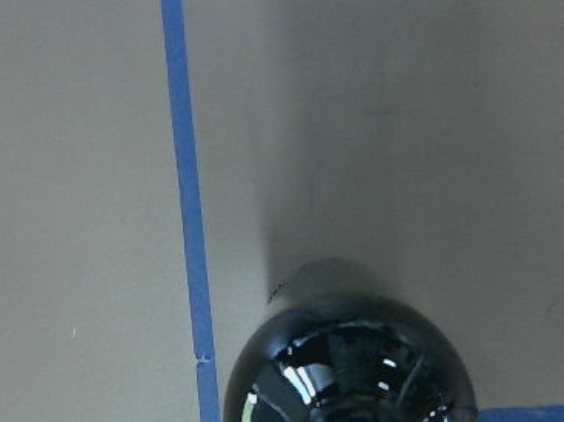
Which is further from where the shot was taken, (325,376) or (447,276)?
(447,276)

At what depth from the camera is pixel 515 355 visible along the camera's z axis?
34.7 centimetres

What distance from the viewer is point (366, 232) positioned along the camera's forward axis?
348 mm

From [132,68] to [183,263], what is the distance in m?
0.10

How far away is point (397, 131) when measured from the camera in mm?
346

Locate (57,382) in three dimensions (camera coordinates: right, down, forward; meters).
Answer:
(-0.112, 0.086, 0.354)

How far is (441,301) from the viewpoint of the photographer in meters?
0.35

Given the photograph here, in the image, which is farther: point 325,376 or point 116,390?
point 116,390

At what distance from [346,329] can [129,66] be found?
8.30 inches

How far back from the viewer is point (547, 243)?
1.132 ft

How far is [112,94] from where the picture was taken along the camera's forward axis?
34.9 cm

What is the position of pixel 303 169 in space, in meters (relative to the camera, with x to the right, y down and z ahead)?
(0.011, -0.020, 0.348)

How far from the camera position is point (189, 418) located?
0.35 m

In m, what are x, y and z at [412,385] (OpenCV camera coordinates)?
(0.034, 0.046, 0.183)

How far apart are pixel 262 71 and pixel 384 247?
0.344 ft

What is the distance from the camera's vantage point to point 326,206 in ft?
1.14

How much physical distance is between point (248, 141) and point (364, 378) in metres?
0.19

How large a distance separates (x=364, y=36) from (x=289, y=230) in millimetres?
101

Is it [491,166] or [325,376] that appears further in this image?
[491,166]

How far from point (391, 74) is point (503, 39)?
56mm

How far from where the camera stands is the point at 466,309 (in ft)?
1.14
